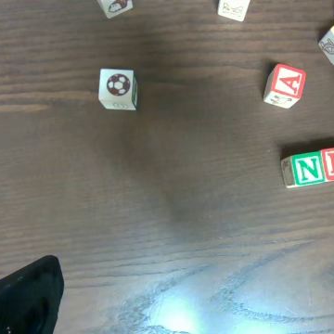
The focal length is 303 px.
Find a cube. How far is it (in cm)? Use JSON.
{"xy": [286, 85], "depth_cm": 28.7}
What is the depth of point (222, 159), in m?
0.305
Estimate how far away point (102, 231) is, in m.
0.288
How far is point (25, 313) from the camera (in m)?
0.082
